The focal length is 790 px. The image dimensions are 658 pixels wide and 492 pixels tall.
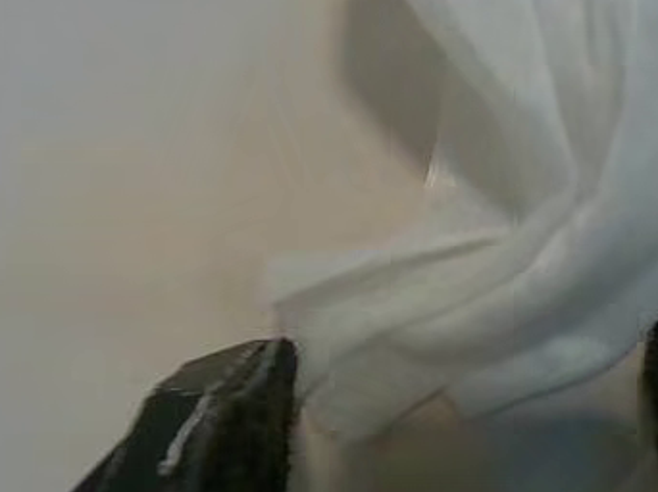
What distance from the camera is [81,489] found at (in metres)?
0.071

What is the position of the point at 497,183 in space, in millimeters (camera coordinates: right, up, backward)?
(21, 8, -99)

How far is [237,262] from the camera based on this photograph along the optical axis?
0.370 ft

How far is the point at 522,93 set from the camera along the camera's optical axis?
0.297 ft

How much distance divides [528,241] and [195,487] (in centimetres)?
4.8

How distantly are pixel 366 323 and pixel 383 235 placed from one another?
1.3cm

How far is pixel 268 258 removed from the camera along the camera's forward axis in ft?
0.365

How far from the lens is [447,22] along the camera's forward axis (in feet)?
0.316

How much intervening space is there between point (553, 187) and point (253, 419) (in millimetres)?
43

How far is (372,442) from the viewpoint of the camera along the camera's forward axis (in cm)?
10.1

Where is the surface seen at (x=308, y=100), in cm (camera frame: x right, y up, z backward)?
(-0.3, 2.1, -11.7)

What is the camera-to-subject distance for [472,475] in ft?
0.316

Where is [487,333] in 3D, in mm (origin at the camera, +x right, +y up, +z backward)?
(19, -11, -94)

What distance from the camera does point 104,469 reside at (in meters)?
0.072

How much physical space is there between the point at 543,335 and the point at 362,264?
2.6 cm

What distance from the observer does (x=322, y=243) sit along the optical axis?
0.109 meters

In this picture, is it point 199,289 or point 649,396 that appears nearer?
point 649,396

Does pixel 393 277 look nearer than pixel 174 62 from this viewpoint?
Yes

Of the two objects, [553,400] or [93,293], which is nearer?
[553,400]

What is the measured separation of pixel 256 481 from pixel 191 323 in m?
0.033

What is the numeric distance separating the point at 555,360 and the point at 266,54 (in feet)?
0.204
